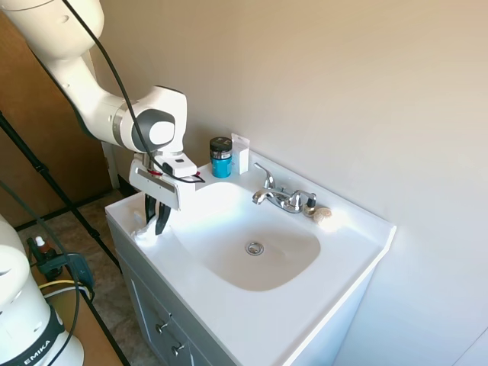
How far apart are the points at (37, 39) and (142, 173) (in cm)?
38.4
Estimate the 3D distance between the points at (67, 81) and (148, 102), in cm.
13.4
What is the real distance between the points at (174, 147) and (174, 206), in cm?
12.9
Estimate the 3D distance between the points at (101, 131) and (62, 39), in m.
0.21
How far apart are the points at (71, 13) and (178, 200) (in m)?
0.39
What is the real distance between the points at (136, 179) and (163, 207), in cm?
10.6
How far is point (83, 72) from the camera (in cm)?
52.8
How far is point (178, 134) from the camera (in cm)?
65.3
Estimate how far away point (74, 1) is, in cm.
35.9
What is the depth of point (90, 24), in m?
0.39
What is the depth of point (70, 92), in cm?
52.7
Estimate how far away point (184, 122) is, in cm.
65.6
